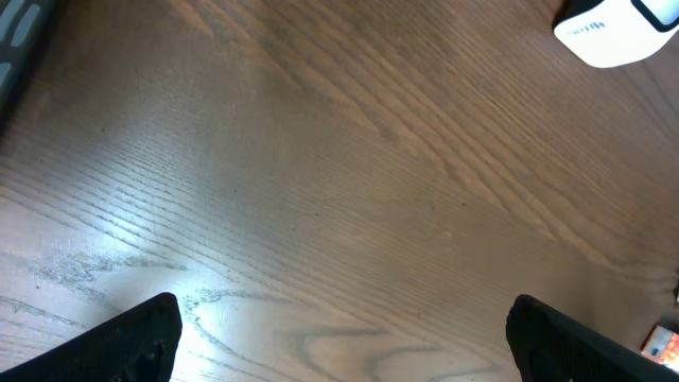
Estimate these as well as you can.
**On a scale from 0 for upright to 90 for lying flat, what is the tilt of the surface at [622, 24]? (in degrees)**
20 deg

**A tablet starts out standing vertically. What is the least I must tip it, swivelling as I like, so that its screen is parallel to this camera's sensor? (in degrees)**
68 deg

